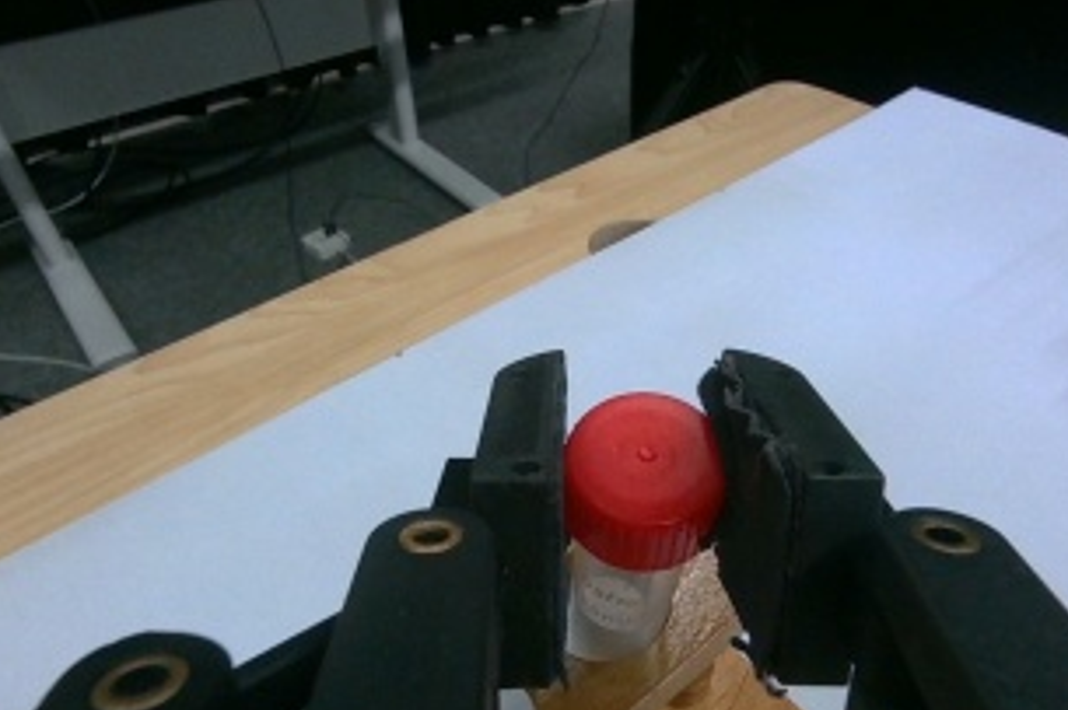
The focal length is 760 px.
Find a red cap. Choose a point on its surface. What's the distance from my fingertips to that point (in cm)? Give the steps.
Where the fingertips would meet: at (635, 443), depth ≈ 11.4 cm
Red cap: at (646, 477), depth ≈ 8.2 cm
Forward = object depth − fingertip depth = 8.2 − 11.4 = -3.2 cm
Right of the fingertips ≈ -0.2 cm
Down from the fingertips ≈ 0.2 cm
Distance = √(forward² + right² + down²) = √((-3.2)² + (-0.2)² + 0.2²) = 3.2 cm
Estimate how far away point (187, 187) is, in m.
1.655
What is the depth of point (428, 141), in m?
1.805
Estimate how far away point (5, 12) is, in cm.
145.9
